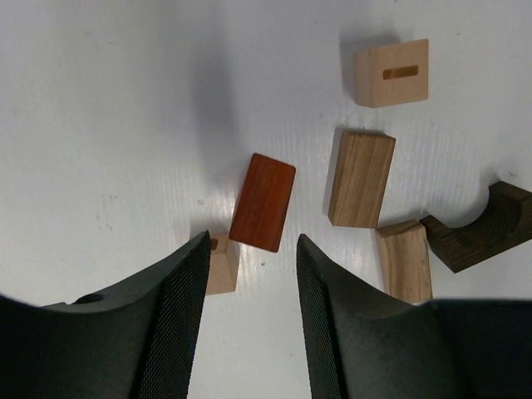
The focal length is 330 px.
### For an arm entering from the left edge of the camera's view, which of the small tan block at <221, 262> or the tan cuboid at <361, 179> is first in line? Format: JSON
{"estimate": "the small tan block"}

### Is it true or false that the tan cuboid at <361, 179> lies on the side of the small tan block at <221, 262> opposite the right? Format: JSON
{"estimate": "false"}

